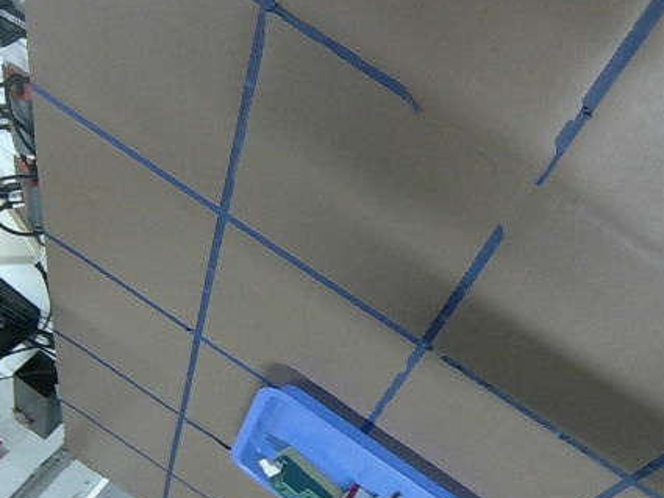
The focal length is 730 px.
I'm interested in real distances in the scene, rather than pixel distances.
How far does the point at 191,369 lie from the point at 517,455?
1.517 feet

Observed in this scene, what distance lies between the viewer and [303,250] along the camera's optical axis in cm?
71.8

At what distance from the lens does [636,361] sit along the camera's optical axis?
616mm

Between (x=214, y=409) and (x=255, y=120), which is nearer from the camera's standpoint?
(x=255, y=120)

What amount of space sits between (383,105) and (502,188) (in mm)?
110

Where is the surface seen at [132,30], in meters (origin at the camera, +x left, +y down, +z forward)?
(0.161, -0.176, 0.615)

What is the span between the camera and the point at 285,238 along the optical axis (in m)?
0.717

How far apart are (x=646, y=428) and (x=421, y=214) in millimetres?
306

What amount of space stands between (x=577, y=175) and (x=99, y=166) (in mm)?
488

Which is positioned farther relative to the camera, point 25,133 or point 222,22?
point 25,133

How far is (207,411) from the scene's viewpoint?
105.4cm

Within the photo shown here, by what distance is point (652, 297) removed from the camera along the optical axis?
1.837 feet

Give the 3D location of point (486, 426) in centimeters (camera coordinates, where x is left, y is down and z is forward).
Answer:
(-16.3, 18.9, 75.0)

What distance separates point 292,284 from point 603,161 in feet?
1.208

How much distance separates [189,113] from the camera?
0.653m

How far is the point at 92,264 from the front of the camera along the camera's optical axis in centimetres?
91.7

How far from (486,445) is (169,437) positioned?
2.068ft

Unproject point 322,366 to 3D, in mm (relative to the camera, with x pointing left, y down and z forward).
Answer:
(11, 138, 854)

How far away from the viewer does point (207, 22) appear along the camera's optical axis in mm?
573

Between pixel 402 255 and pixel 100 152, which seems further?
pixel 100 152

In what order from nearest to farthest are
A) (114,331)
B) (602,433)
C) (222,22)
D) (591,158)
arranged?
1. (591,158)
2. (222,22)
3. (602,433)
4. (114,331)

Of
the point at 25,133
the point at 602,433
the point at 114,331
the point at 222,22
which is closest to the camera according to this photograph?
the point at 222,22

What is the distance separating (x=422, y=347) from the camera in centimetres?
72.7
